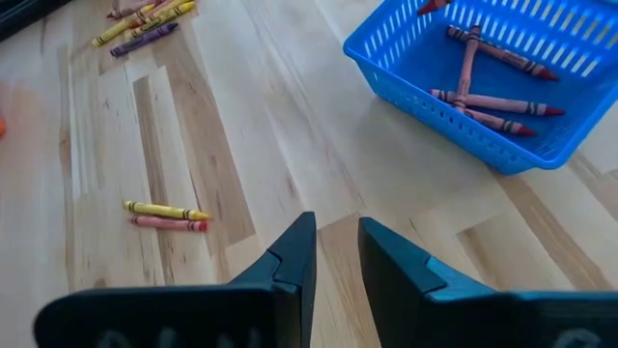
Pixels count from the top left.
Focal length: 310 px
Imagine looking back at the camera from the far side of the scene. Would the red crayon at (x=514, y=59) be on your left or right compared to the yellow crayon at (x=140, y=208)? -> left
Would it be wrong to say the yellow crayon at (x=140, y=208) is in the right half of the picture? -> yes
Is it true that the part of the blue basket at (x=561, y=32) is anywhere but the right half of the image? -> no
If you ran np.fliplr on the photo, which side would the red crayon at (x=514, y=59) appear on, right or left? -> left
